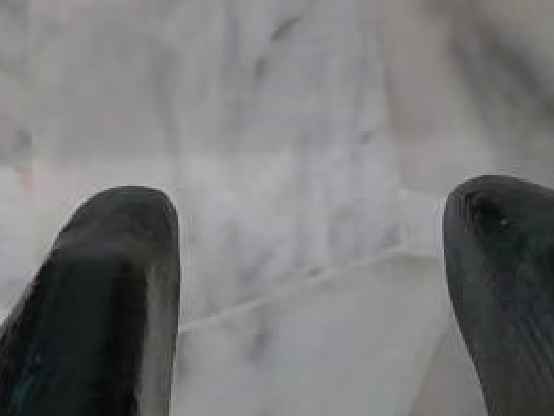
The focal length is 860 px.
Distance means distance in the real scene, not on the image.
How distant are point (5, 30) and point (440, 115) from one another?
428 mm

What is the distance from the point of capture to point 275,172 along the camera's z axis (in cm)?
74.2

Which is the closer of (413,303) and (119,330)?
(119,330)

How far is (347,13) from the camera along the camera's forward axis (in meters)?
0.75

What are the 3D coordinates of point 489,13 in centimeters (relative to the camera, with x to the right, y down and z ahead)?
(17.7, -16.4, 72.7)

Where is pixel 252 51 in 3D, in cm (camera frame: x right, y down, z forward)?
(-2.3, -14.1, 76.5)

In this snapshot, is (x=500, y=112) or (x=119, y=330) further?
(x=500, y=112)

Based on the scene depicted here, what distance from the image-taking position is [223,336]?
72.8 centimetres

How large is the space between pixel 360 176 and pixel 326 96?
0.08 m

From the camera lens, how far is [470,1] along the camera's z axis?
0.73 metres

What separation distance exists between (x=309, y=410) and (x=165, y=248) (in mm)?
640

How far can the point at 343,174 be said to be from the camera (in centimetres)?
72.8

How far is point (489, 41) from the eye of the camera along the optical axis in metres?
0.72

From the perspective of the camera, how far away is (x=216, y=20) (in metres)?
0.78

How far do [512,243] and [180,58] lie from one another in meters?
0.72

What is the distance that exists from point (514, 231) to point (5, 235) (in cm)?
75.8

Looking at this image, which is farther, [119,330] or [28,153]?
[28,153]

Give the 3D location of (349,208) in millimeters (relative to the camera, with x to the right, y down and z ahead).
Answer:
(59, -1, 722)

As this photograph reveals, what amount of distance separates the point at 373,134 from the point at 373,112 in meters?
0.02

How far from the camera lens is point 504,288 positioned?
0.08 m

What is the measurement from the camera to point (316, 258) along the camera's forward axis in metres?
0.72
